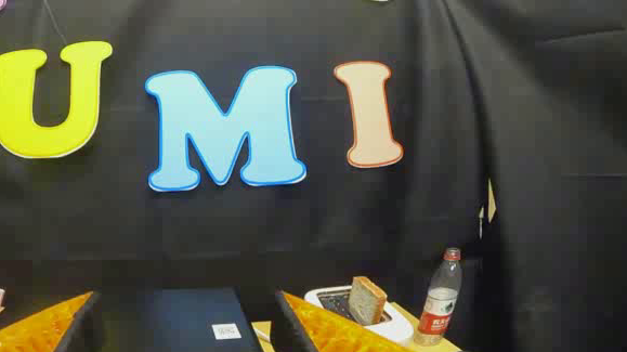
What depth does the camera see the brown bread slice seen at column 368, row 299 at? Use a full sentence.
The distance from the camera to the brown bread slice seen at column 368, row 299 is 491 millimetres.

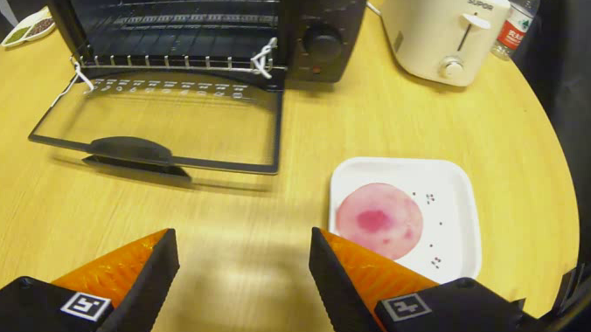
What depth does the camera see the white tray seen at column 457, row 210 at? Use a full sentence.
The distance from the camera to the white tray seen at column 457, row 210 is 250 millimetres.

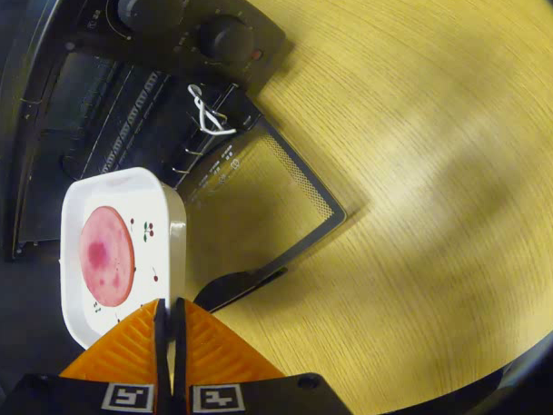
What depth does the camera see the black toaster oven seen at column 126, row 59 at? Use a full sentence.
The distance from the camera to the black toaster oven seen at column 126, row 59 is 141 millimetres.

